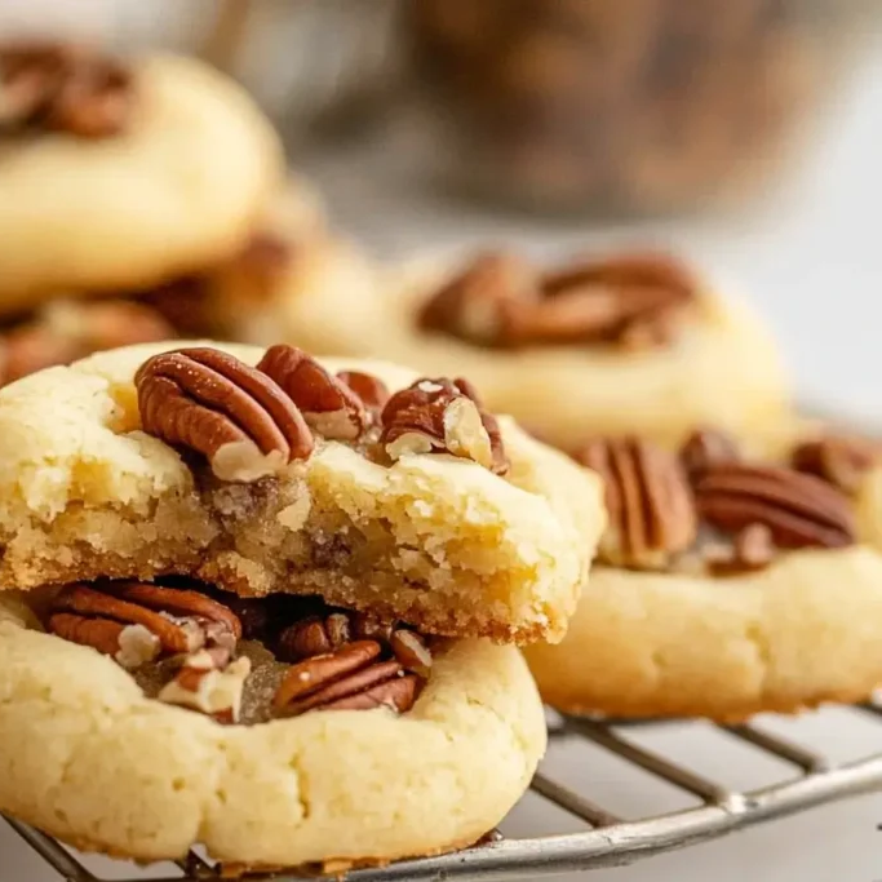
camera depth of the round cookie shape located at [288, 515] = 23.1 centimeters
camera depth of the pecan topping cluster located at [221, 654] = 22.7 centimeters
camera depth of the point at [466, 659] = 23.7 centimeters
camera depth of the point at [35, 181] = 34.2 centimeters
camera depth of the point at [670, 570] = 26.7 centimeters
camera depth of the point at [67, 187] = 34.1 centimeters
